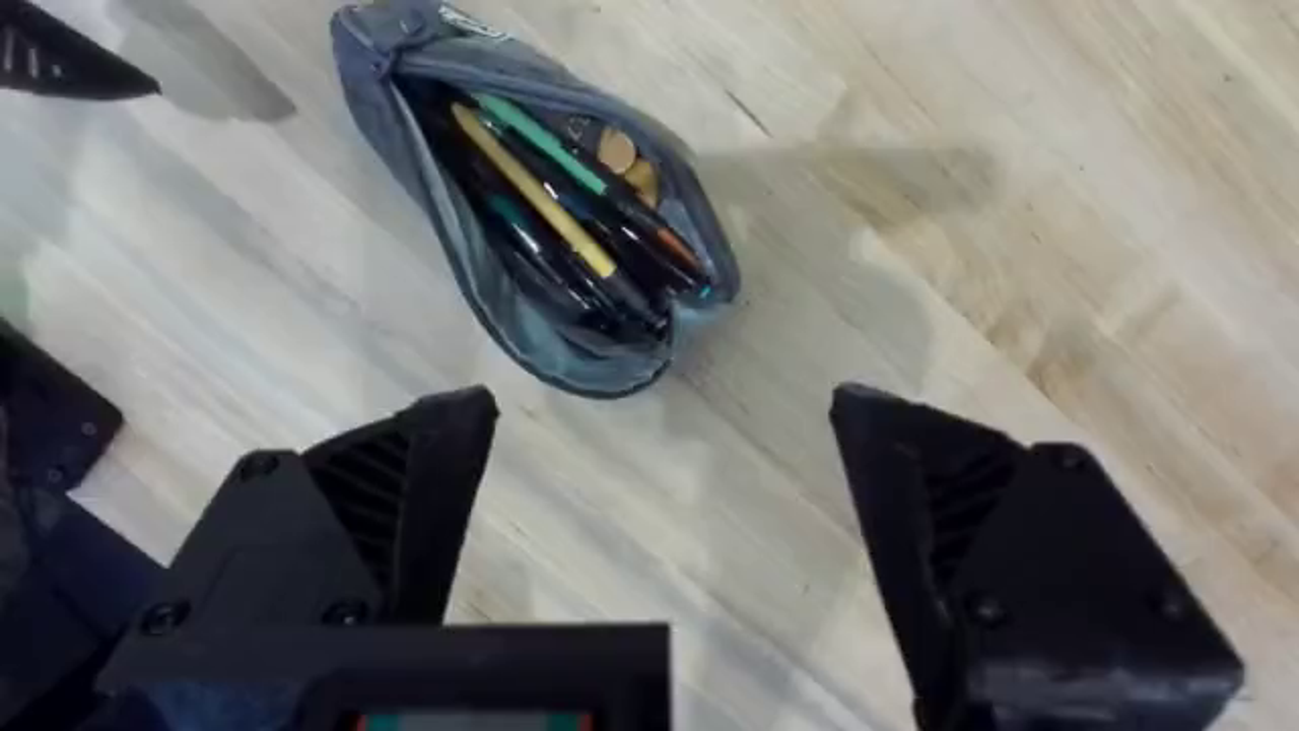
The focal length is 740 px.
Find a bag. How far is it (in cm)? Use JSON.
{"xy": [406, 112], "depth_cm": 31.7}
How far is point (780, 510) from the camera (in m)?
0.45
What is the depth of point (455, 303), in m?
0.43
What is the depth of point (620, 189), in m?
0.37
